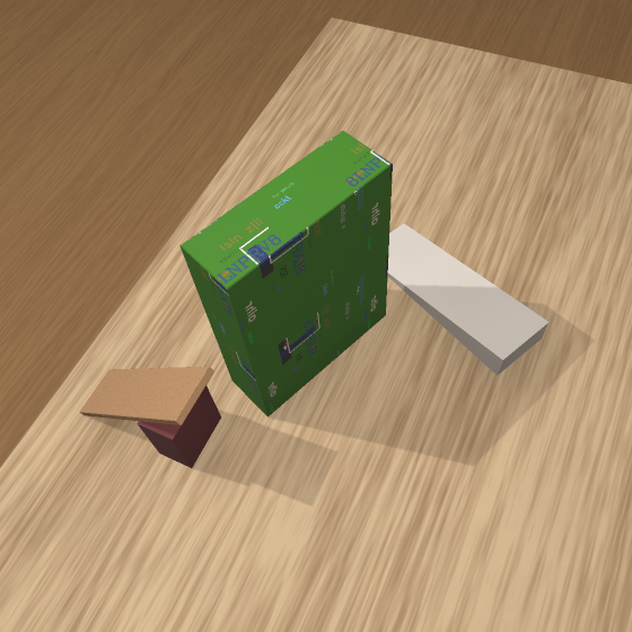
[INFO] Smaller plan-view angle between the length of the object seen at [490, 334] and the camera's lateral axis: 51°
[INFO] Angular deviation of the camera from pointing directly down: 33°
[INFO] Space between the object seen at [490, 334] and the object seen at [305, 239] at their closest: 1.2 inches
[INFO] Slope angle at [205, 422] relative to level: 90°
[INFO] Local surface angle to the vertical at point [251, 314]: 0°
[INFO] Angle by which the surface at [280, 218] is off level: 0°
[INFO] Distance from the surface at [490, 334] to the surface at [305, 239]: 8.6 inches
